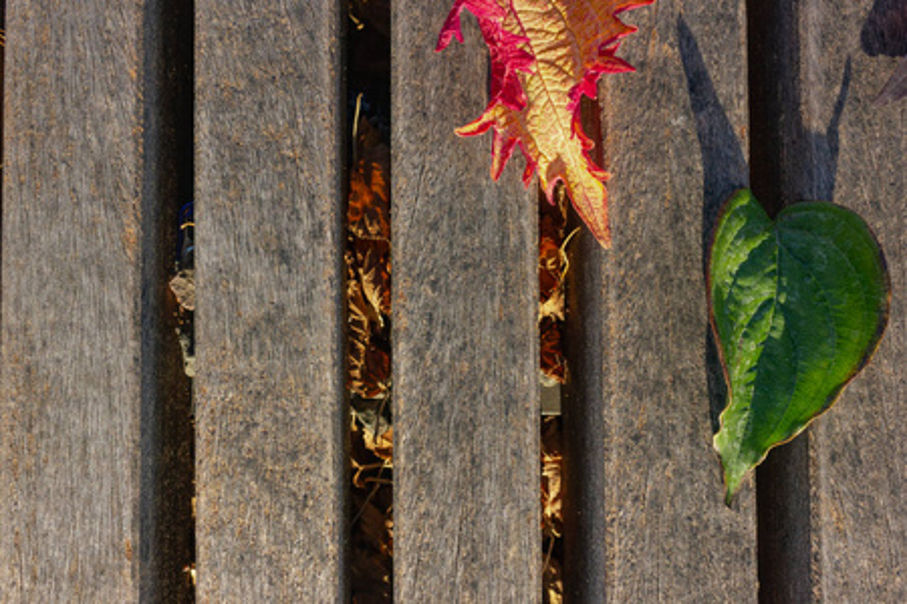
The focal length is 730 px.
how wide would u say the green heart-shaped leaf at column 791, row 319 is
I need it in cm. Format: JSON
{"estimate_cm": 5.5}
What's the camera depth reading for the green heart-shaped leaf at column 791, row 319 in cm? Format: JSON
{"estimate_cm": 23.1}
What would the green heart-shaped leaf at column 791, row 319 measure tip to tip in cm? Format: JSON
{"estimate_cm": 9.7}
